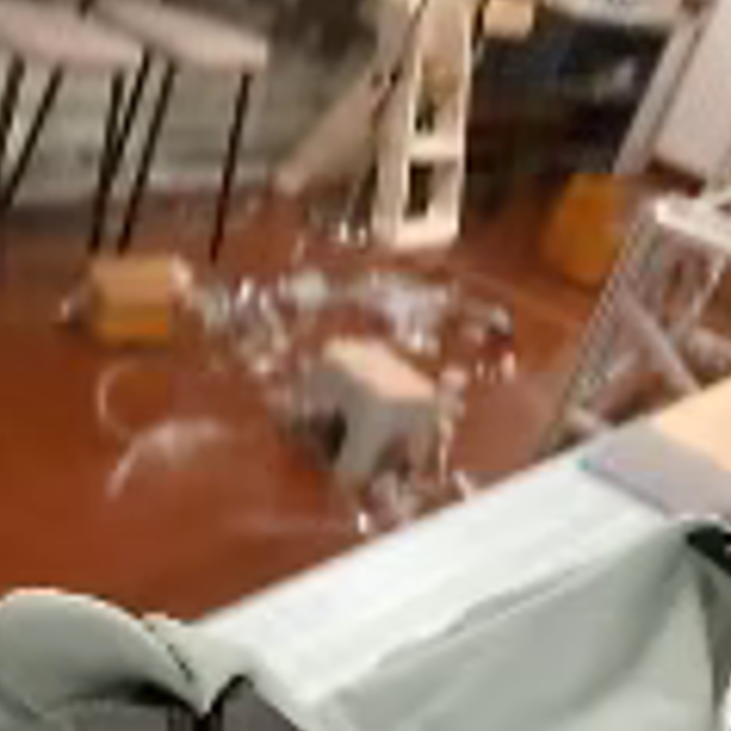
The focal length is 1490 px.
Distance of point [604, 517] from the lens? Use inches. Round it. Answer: 69 inches.
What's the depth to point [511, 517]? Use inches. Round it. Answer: 65 inches.
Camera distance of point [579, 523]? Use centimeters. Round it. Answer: 171 centimeters.
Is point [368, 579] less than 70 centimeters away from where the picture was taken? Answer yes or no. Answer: No.
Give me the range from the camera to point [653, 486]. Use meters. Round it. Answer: 1.89 meters.
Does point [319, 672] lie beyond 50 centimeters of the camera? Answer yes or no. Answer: Yes.
